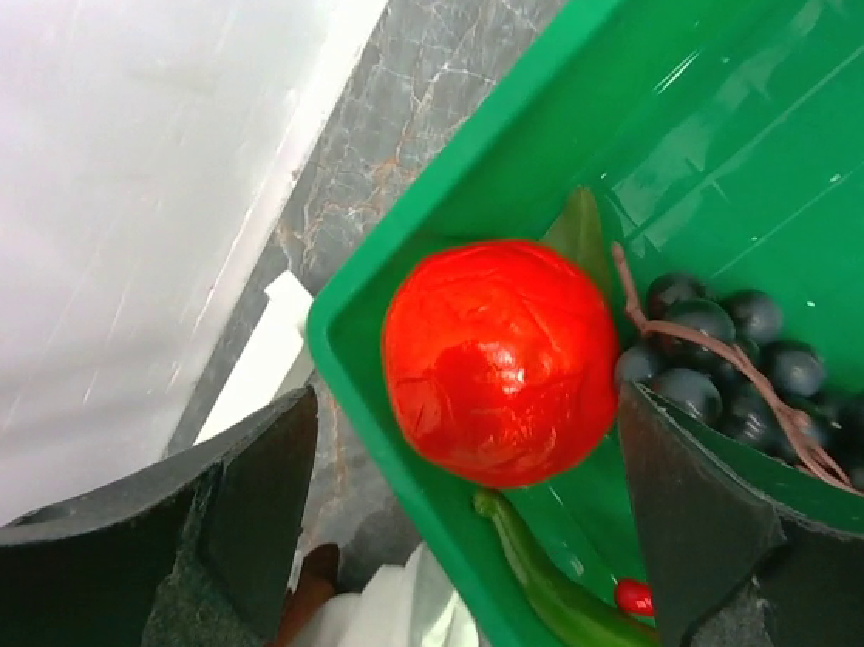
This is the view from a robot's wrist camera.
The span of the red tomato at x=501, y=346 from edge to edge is 3 in.
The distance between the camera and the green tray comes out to 7 in.
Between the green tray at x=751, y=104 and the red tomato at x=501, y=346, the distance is 4 in.
